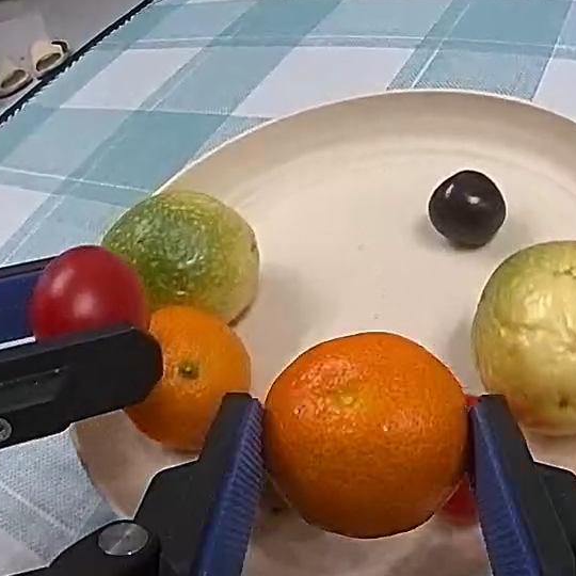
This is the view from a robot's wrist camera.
The width of the dark purple fruit seen at column 466, row 208 is 1.0 inches.
Looking at the orange seen at column 365, row 430 and the cream plate seen at column 330, row 185, the one further back is the cream plate.
